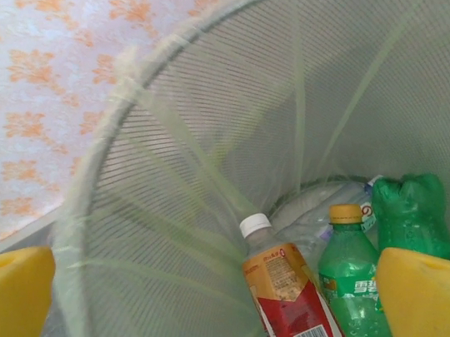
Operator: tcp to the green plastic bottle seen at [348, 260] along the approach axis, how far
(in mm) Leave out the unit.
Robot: 144
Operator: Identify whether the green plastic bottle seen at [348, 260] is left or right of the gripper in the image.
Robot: right
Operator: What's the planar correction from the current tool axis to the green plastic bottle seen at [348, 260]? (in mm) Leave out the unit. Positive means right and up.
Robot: (118, -150)
